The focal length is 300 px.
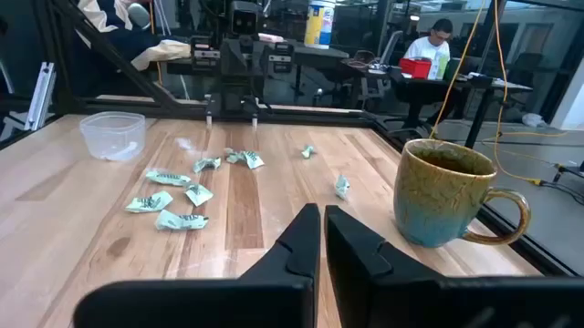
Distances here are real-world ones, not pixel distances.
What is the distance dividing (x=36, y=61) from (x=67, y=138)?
0.680ft

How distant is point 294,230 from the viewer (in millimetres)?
83

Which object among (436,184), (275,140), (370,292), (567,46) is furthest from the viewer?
(567,46)

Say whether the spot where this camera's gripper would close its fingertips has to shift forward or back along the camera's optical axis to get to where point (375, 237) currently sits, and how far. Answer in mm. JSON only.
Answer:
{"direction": "back", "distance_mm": 31}

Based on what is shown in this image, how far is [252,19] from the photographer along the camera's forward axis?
529mm

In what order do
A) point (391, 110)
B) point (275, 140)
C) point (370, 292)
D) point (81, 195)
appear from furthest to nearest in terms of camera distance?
point (391, 110)
point (275, 140)
point (81, 195)
point (370, 292)

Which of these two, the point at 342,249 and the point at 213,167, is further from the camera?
the point at 213,167

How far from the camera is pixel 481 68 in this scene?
3174 mm

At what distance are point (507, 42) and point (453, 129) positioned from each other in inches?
56.69

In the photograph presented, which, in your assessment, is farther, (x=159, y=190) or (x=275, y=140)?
(x=275, y=140)

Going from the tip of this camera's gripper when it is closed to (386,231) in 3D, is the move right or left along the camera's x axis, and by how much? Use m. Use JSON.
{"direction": "right", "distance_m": 0.106}

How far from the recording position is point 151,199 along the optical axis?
1.249 ft

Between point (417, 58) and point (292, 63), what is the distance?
2218 mm

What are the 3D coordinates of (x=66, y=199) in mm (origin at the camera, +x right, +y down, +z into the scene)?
(-292, 43, 372)

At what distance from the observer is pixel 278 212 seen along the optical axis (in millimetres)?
398

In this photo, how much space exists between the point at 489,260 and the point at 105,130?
1.846 feet

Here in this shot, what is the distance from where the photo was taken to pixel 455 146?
37.2 centimetres

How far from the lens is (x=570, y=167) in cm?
297.5

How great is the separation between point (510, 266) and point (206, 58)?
1.790 ft

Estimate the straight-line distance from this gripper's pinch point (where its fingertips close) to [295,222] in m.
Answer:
0.022

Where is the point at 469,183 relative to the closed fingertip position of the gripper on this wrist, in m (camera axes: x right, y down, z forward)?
(0.160, -0.001, 0.180)

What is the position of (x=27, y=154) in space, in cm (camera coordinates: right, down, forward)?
(-42.8, -1.9, 46.8)

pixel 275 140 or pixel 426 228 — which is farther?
pixel 275 140

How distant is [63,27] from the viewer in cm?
59.3

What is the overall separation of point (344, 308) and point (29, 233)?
379mm

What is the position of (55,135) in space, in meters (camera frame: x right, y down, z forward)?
(-0.447, -0.057, 0.543)

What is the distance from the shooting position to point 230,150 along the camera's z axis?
20.94 inches
